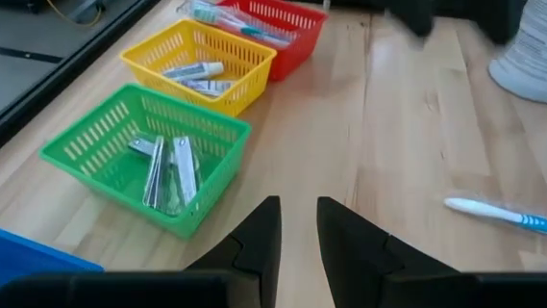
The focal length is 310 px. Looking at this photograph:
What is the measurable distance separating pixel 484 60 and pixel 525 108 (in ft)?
0.348

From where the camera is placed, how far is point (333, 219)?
85 millimetres

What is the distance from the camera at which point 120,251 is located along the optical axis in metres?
0.263

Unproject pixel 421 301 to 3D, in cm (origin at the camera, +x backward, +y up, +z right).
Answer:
(-4.4, -2.1, 2.1)

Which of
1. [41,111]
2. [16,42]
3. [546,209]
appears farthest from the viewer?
[16,42]

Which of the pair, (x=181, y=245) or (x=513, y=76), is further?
(x=513, y=76)

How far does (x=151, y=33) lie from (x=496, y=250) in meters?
0.538

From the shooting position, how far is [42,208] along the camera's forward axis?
11.45 inches

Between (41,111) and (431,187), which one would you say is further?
(41,111)

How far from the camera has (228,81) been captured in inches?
15.75

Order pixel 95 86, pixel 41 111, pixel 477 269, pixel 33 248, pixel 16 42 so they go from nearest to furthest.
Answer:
pixel 33 248
pixel 477 269
pixel 41 111
pixel 95 86
pixel 16 42

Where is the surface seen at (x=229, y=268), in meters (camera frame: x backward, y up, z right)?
(-0.061, -0.022, -0.009)

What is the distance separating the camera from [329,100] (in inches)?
15.44

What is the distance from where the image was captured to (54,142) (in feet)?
0.881

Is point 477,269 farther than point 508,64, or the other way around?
point 508,64

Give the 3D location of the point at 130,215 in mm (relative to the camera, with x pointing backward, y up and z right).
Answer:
(-286, -57, -133)

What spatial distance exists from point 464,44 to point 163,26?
482 mm

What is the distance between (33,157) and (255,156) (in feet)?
0.791

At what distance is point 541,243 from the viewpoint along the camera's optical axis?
0.876 ft

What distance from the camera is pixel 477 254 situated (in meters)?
0.261

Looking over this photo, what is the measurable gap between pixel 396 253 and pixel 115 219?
0.280 m

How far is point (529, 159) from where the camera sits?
330mm

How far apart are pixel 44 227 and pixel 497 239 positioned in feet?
1.326
